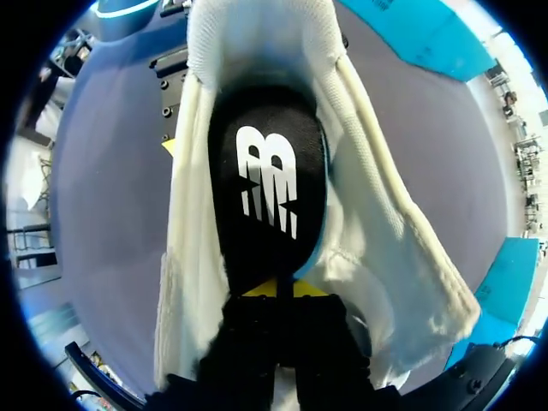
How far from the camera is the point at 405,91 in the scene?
0.488 ft

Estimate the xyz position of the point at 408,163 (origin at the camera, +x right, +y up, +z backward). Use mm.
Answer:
(122, 47, -145)

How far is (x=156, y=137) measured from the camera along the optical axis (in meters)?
0.122

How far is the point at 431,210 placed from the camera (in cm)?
14.7

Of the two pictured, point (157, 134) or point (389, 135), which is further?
point (389, 135)

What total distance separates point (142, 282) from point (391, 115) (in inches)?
11.63

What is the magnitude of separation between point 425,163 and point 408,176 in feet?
0.125

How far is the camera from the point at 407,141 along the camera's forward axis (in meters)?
0.145

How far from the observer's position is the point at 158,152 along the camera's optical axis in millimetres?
123

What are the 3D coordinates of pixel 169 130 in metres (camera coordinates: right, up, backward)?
(-0.062, 0.042, -0.074)

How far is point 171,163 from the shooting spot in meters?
0.124

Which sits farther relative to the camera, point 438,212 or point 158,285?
point 438,212

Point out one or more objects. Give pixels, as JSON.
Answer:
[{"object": "insole", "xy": [265, 189]}]

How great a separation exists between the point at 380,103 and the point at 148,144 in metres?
0.231

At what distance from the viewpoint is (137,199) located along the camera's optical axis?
120mm

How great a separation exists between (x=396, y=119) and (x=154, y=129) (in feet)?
0.788

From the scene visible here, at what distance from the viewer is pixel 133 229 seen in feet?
0.389
